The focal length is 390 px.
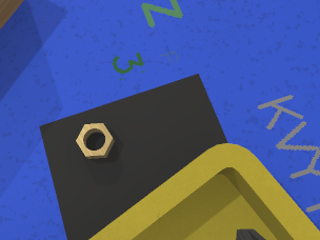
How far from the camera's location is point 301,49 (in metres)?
0.171

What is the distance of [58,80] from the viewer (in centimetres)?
16.6

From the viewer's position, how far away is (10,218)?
151mm

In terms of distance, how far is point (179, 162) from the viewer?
15.8 cm

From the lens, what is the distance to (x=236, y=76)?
168 millimetres

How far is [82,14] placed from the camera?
17.4cm

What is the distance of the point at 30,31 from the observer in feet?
0.562
